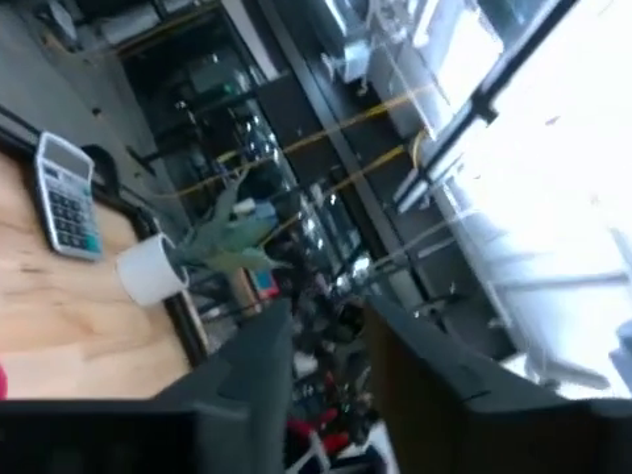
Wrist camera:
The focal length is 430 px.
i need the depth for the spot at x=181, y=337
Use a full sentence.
The spot at x=181, y=337 is at a depth of 0.76 metres.
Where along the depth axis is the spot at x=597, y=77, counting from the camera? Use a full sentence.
From the viewpoint of this photo, the spot at x=597, y=77 is 2.61 metres away.
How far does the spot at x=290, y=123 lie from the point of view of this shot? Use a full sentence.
From the viewpoint of this photo, the spot at x=290, y=123 is 4.80 metres away.
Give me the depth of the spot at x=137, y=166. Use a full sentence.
From the lens, the spot at x=137, y=166 is about 4.49 metres away.
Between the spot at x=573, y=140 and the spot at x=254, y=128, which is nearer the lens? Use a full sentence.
In this photo, of the spot at x=254, y=128 and the spot at x=573, y=140, the one closer to the camera is the spot at x=573, y=140.
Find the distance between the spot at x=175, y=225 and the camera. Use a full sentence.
The spot at x=175, y=225 appears at a camera distance of 4.66 metres.
